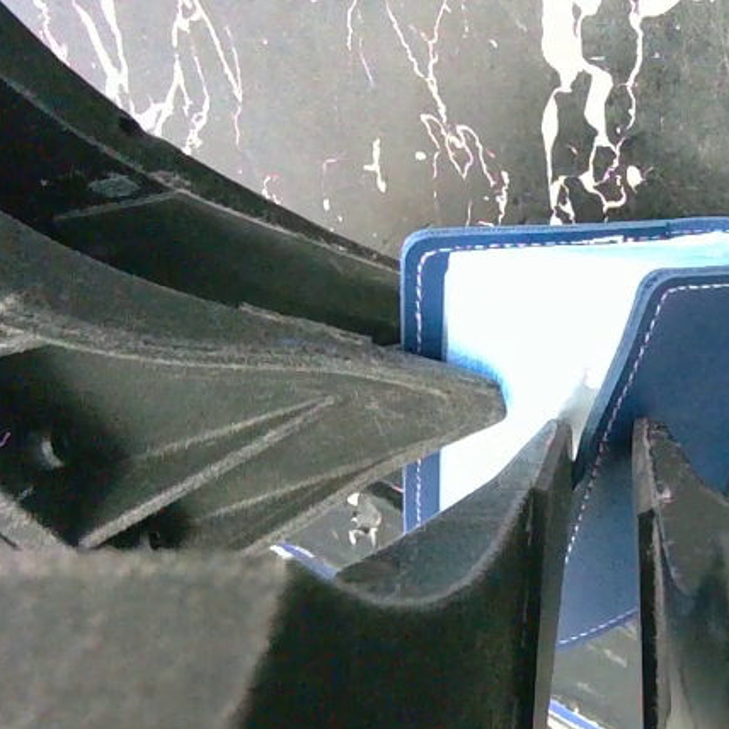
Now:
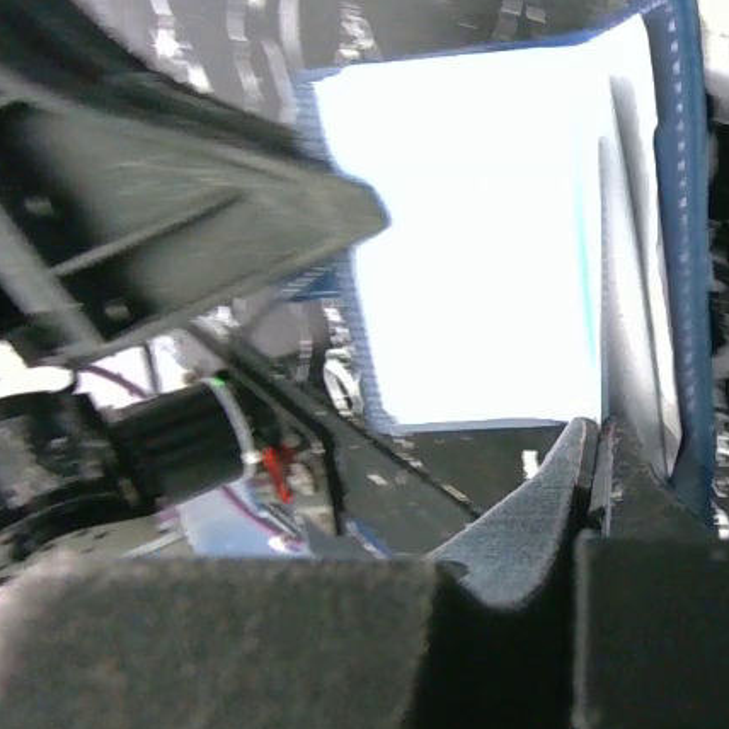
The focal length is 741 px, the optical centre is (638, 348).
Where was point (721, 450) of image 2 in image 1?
hidden
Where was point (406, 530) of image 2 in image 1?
hidden
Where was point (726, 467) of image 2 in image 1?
hidden
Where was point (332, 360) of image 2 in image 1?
hidden
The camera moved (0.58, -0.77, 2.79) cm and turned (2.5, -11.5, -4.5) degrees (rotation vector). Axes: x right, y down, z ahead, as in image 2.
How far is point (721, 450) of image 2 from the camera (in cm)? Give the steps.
Match in image 1: hidden, so can't triangulate
Estimated depth ≈ 19.3 cm
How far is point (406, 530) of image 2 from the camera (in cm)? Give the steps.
Match in image 1: hidden, so can't triangulate
Estimated depth ≈ 35.2 cm
